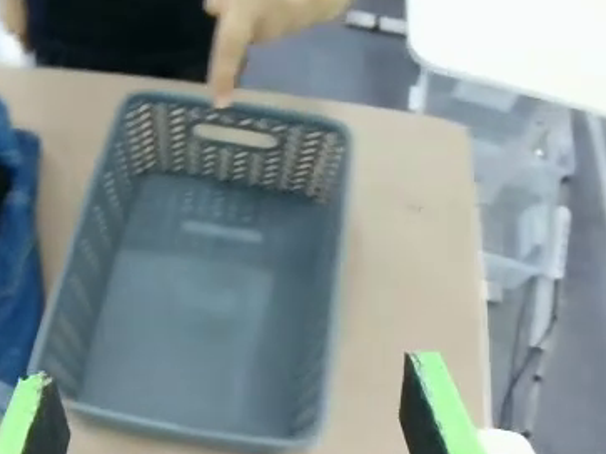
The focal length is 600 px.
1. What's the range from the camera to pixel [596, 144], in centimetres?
204.7
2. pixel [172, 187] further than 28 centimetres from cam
Yes
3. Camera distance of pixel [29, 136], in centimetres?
61.8
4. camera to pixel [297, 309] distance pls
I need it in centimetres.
60.0
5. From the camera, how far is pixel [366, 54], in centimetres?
204.9
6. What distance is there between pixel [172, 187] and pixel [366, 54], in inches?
61.1
